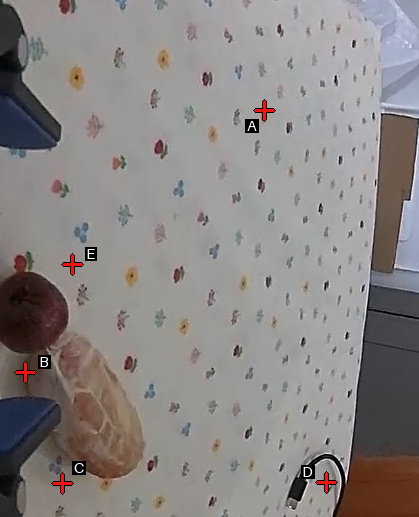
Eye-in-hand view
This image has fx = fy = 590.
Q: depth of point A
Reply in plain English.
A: Point A appears at a camera distance of 12.0 in.
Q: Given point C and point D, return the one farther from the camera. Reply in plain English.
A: Comparing point C with point D, the object at greater depth is point D.
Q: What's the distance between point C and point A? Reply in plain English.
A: Point C and point A are 8.2 in apart.
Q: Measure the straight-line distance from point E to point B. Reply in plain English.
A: Straight-line distance, point E to point B: 1.7 in.
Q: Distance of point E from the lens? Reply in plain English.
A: The distance between the lens and point E is 8.1 in.
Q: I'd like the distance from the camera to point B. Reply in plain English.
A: Measured from the camera, point B is 7.5 in away.
